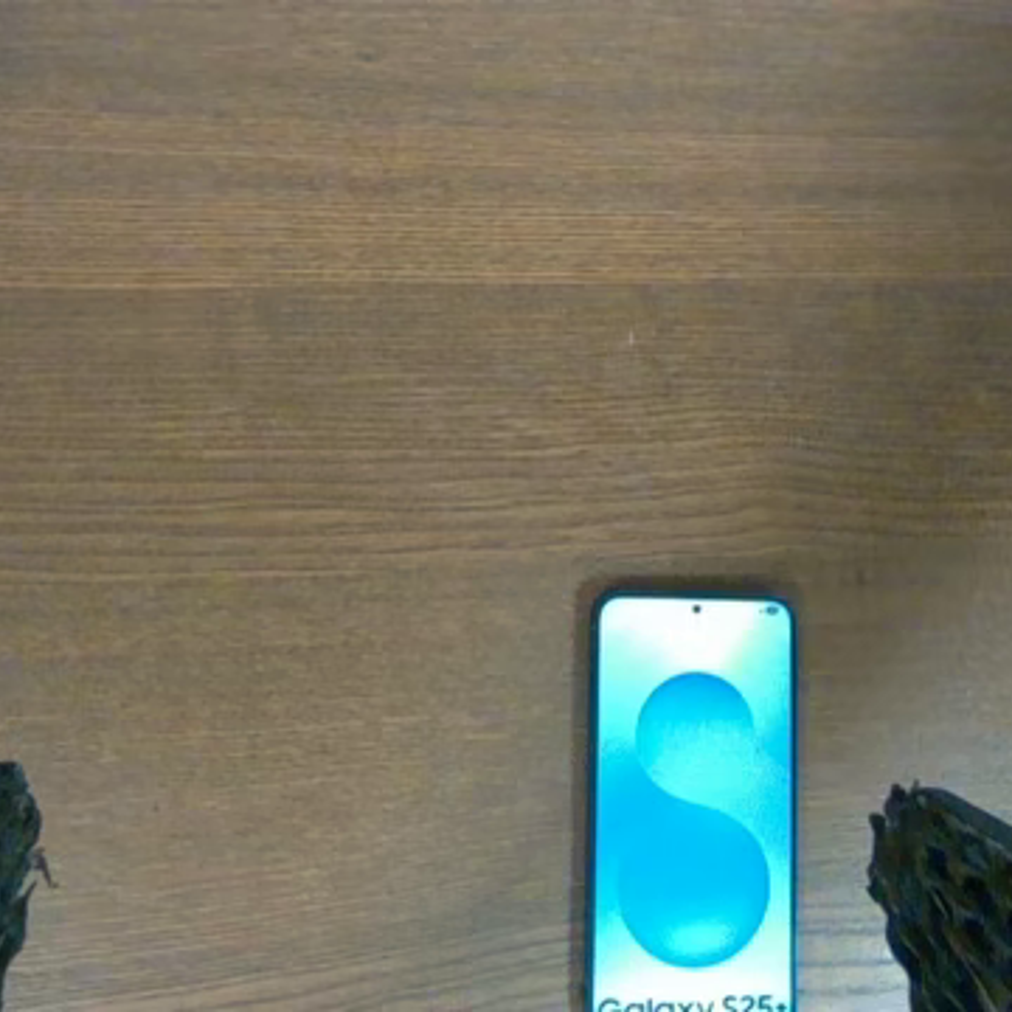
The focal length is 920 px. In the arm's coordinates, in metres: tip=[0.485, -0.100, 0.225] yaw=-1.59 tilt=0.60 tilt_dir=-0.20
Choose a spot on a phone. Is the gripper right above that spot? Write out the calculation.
Phone: at (692, 650)
Spot straight below the gripper: (388, 690)
Error right in the picture ~ 0.110 m
Error up in the picture ~ 0.015 m
Picture right, in the arm's axes = (cos(yaw), sin(yaw)) = (cos(-1.59), sin(-1.59)) = (-0.019, -1.000)
Picture up, in the arm's axes = (-sin(yaw), cos(yaw)) = (1.000, -0.019)
Move = error right * picture right + error up * picture up = 0.110 * (-0.019, -1.000) + 0.015 * (1.000, -0.019) = (0.013, -0.110) m
Goal = tip + move = (0.485, -0.100) + (0.013, -0.110) = (0.498, -0.210) m
Length of the move = sqrt(0.013**2 + (-0.110)**2) = 0.111 m
Lined up (within 0.02 m)? 0.111 >= 0.02, so no
